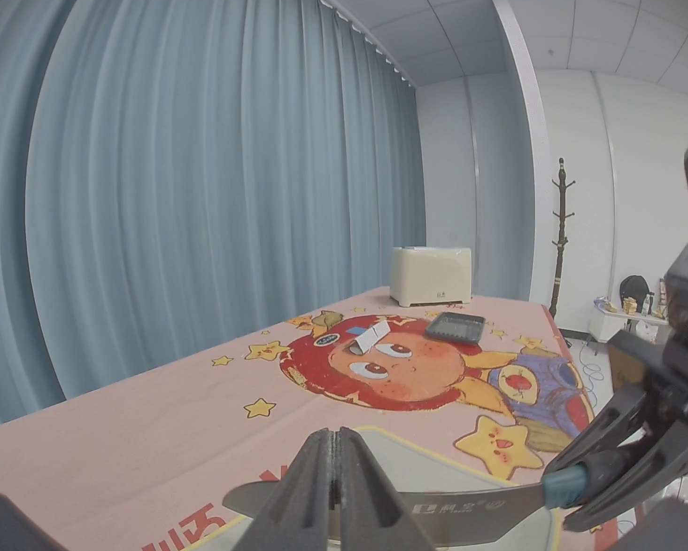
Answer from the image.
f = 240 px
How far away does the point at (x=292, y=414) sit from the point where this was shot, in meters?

0.241

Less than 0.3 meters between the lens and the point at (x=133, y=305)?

No

